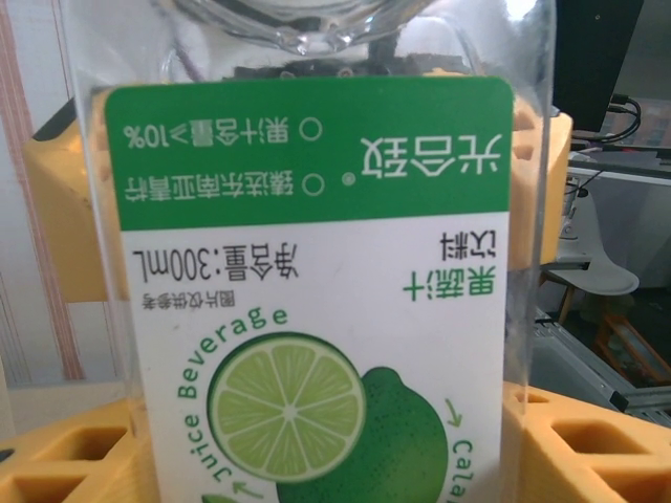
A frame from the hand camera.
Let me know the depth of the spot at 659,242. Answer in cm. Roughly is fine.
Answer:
215cm, roughly.
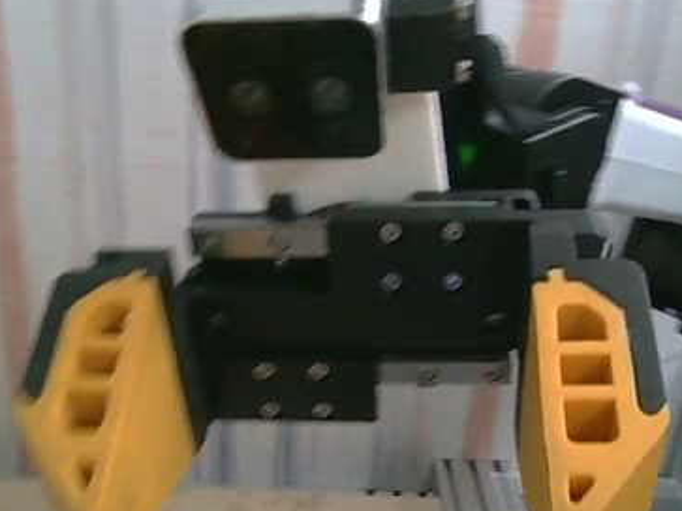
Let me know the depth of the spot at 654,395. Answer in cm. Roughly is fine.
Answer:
14cm, roughly.
